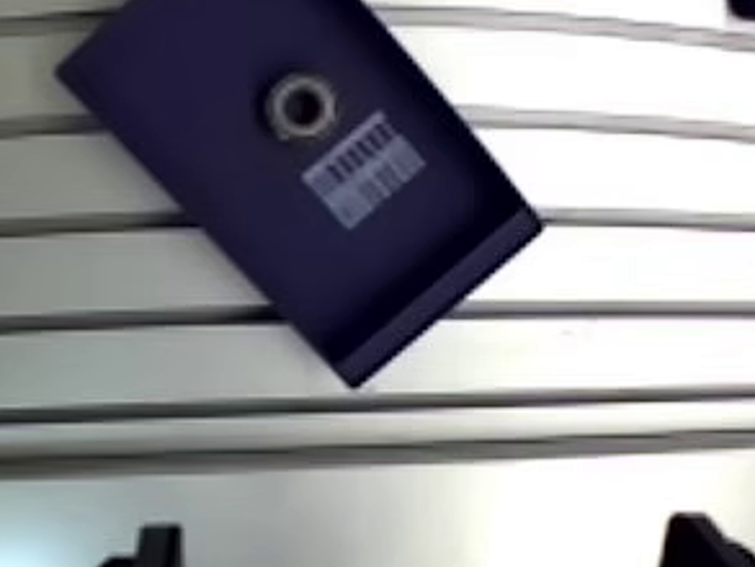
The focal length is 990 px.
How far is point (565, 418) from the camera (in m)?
0.53
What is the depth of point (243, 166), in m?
0.46
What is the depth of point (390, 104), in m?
0.46
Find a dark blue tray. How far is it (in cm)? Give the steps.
Pixel: (369, 217)
Opposite edges: (208, 233), (403, 52)
Span in the image = √((403 - 208)² + (233 - 52)²) = 266 px
Real span ≈ 12.8 cm
Distance = focal length × real span / span in the image = 990 × 12.8 / 266 = 47.6 cm
